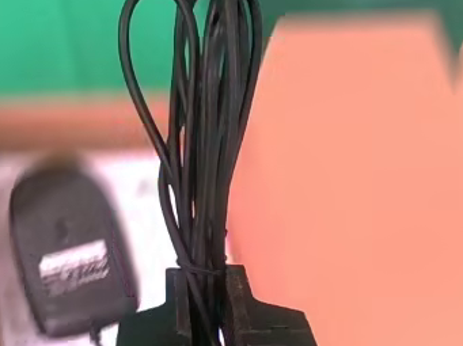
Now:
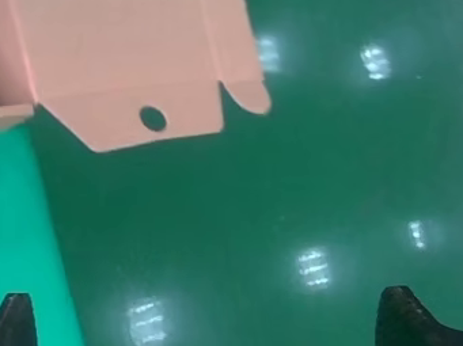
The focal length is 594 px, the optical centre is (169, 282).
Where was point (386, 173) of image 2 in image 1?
out of view
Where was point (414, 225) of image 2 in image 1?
out of view
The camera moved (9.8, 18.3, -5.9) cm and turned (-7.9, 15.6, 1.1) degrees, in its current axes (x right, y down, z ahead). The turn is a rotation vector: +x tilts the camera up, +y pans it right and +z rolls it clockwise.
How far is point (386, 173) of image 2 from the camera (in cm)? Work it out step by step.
Match in image 1: out of view, so can't triangulate
Depth ≈ 76.0 cm
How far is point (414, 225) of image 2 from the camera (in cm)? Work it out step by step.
Match in image 1: out of view, so can't triangulate
Depth ≈ 79.9 cm
